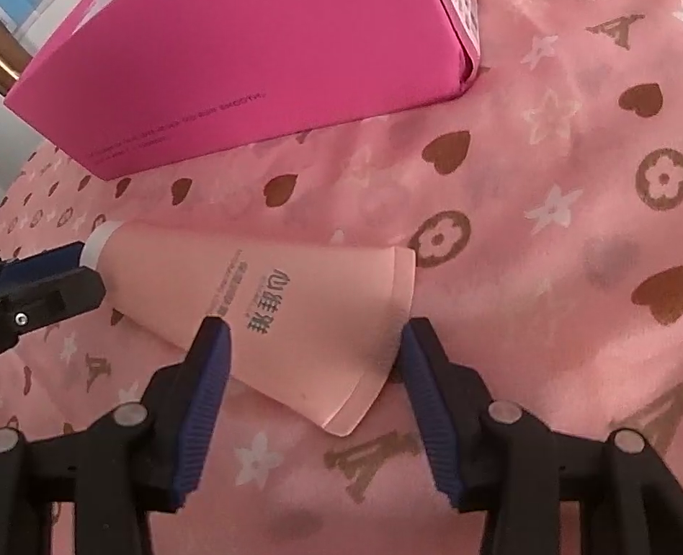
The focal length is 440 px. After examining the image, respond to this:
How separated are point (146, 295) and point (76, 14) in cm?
27.9

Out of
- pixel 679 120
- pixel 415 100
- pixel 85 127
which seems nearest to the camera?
pixel 679 120

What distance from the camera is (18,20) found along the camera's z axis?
1.575 ft

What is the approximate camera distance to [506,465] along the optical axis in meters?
0.07

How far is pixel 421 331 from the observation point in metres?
0.11

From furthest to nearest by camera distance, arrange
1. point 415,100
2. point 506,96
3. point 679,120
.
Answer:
point 415,100 > point 506,96 > point 679,120

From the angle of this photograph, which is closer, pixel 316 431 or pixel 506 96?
pixel 316 431

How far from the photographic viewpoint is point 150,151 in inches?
9.98

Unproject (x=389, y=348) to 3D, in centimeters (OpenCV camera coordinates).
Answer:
(1.3, 2.0, 12.3)

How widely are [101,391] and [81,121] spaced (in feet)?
0.56

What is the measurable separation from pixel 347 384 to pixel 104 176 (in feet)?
0.91

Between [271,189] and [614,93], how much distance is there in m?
0.15

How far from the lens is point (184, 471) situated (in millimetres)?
72

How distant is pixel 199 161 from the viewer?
0.802 ft

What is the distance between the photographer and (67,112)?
8.93 inches

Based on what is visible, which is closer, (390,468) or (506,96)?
(390,468)

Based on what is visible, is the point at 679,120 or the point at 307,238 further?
the point at 307,238

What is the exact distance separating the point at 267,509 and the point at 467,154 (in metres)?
0.14

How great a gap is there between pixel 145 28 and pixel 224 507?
19.1 centimetres

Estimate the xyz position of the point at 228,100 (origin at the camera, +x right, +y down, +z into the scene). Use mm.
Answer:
(-54, -84, 196)

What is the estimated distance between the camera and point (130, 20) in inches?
6.03

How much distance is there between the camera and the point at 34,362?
23.5 cm

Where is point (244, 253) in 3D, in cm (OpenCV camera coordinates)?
(-3.2, -0.8, 14.6)
